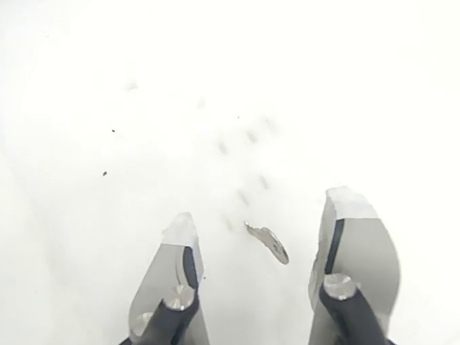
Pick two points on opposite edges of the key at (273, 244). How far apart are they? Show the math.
True size ≈ 2.5 cm
Endpoints: (253, 225), (289, 259)
Size in pixels = √((289 - 253)² + (259 - 225)²) = 50 px
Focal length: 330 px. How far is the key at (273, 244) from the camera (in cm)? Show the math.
Depth = focal length · true size / size in pixels = 330 · 2.5 / 50 = 16.5 cm
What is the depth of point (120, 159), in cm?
17.5
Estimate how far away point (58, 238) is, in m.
0.163
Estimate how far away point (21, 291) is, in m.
0.155
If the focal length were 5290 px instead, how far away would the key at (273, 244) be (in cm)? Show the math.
Depth = focal length · true size / size in pixels = 5290 · 2.5 / 50 = 264.5 cm
